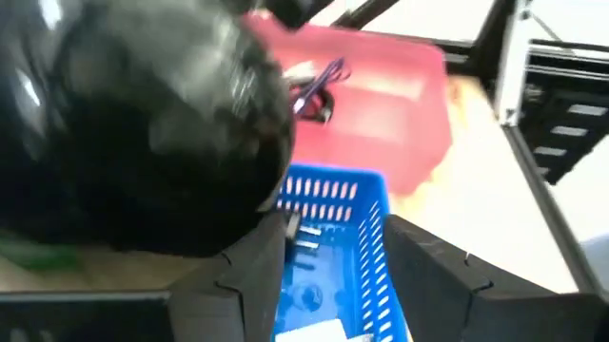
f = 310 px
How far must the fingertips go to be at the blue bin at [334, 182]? 122 millimeters from the fingertips.
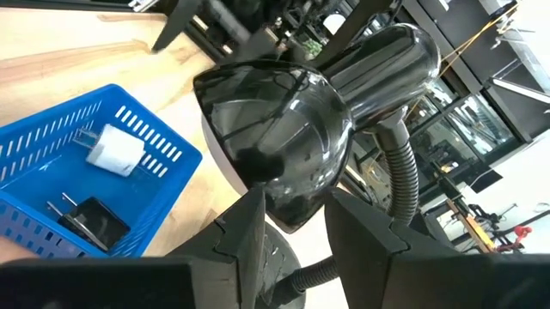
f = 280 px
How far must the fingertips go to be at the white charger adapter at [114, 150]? 217 millimeters from the fingertips.
